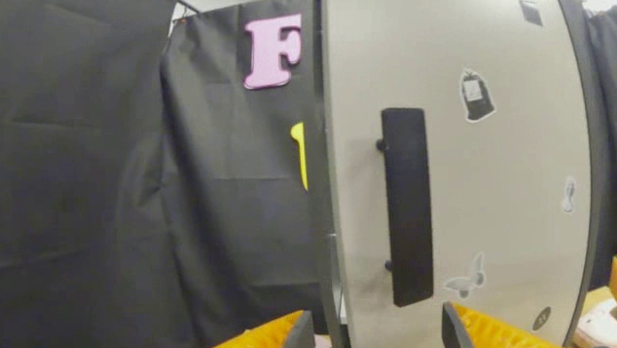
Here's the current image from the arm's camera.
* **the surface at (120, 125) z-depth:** 913 millimetres
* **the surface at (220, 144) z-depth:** 1057 millimetres
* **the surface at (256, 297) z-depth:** 993 millimetres
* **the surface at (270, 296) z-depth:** 986 millimetres
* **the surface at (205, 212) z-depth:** 1032 millimetres
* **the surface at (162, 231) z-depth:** 1007 millimetres
